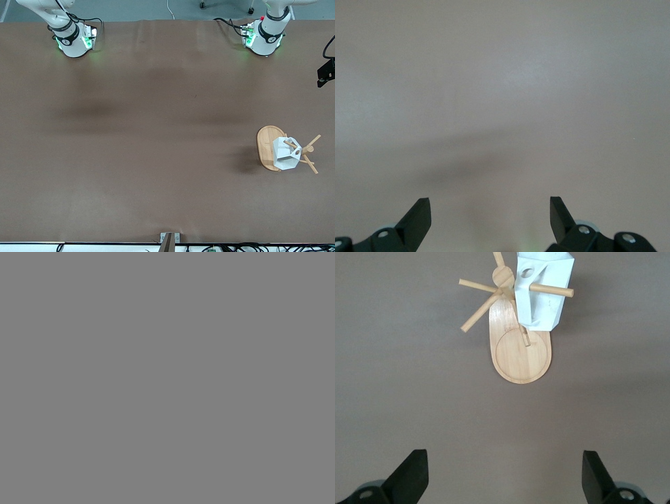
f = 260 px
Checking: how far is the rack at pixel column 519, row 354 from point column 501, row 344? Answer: It's about 4.7 centimetres.
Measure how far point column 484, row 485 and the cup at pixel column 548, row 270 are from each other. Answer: It's about 54.8 centimetres.
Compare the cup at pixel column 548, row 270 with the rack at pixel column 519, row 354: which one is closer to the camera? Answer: I'd say the cup.
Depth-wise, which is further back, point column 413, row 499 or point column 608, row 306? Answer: I think point column 608, row 306.
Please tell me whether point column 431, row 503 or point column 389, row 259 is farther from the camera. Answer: Point column 431, row 503 is farther.
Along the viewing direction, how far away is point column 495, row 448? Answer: Approximately 65.8 centimetres.
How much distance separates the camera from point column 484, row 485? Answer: Roughly 67.9 centimetres from the viewpoint.
